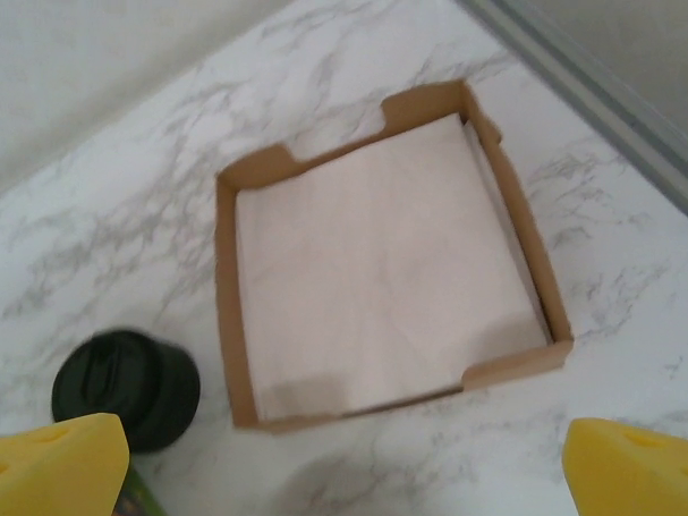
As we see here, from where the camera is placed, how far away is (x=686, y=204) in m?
0.30

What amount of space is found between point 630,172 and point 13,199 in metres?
0.63

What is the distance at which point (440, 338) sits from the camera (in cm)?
29.4

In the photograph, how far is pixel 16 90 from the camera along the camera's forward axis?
47.5 centimetres

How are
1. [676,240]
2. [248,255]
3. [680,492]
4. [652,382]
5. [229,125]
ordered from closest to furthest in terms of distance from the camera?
1. [680,492]
2. [652,382]
3. [676,240]
4. [248,255]
5. [229,125]

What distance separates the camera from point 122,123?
1.694 ft

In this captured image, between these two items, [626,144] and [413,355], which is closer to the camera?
[413,355]

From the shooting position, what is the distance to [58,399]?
308mm

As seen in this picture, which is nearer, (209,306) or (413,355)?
(413,355)

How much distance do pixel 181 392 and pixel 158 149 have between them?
0.28 metres

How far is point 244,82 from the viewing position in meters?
0.48

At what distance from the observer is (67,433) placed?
8.0cm

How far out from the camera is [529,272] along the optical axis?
29.2 cm

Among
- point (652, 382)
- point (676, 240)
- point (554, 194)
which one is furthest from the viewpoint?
point (554, 194)

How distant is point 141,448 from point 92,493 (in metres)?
0.27

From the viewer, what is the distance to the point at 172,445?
341mm

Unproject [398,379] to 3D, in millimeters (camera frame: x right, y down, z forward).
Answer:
(36, 80, 291)

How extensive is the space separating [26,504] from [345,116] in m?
0.39

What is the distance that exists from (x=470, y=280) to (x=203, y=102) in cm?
35.4

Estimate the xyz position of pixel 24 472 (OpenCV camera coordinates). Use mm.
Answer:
(-49, 33, 66)

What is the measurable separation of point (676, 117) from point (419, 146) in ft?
0.64

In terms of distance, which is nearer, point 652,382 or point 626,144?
point 652,382

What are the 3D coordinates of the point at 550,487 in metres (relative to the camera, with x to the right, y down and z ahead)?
(0.121, 0.135, 0.258)
